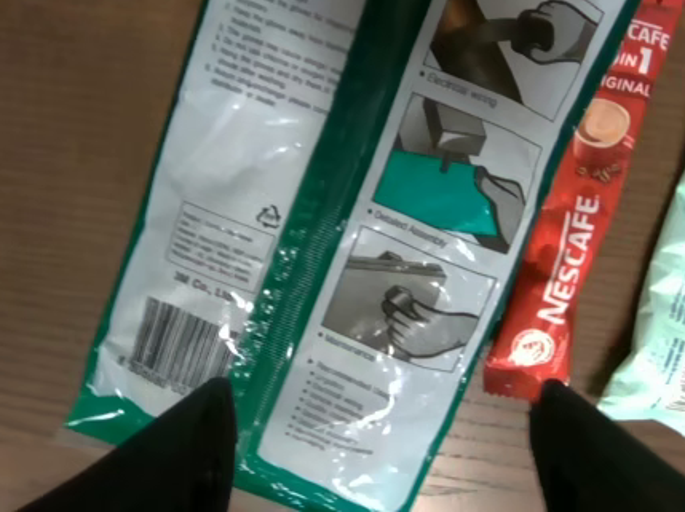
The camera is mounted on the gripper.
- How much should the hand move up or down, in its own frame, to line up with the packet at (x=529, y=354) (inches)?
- Move the gripper 2.1 in down.
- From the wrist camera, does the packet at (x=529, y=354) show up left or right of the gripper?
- I'm going with right.
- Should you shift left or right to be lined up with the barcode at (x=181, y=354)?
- Left.
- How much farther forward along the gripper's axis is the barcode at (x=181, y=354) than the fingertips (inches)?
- Something like 3.0 in.
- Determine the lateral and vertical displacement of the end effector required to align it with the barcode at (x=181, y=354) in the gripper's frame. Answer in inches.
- You'd move 2.9 in left and 2.1 in down.
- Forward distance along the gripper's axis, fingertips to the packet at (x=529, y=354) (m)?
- Looks like 0.079 m.
